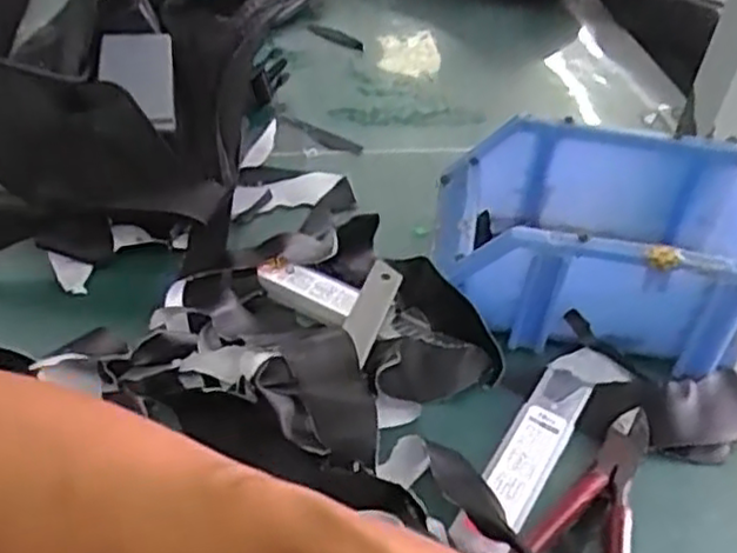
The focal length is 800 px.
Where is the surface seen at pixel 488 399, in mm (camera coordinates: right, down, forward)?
(61, 62, 406)

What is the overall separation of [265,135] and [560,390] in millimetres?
287

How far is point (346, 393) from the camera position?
14.83 inches

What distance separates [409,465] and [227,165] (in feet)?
0.656

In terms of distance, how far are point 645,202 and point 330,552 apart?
0.361 metres

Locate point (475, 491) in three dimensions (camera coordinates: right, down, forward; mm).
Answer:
(46, 92, 342)

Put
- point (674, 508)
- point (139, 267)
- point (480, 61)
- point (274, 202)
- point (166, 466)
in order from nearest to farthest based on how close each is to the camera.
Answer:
1. point (166, 466)
2. point (674, 508)
3. point (139, 267)
4. point (274, 202)
5. point (480, 61)

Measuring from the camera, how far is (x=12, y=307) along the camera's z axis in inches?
17.42

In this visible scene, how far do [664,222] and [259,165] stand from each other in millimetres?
267

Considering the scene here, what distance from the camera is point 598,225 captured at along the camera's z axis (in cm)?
50.6

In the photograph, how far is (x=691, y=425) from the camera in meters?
0.394

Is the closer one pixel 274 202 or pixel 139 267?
pixel 139 267

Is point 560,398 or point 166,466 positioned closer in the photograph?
point 166,466

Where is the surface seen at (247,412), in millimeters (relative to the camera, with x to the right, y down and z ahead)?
(-57, 64, 376)

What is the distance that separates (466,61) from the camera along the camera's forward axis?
0.842m

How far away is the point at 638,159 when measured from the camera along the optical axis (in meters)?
0.476

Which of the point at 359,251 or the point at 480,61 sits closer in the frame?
the point at 359,251

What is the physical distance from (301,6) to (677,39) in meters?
0.364

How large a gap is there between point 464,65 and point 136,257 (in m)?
0.495

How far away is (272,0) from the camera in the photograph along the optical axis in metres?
0.530

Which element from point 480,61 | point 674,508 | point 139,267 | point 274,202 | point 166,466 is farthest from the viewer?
point 480,61

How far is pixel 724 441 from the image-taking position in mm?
393

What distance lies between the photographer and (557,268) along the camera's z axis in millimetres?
393
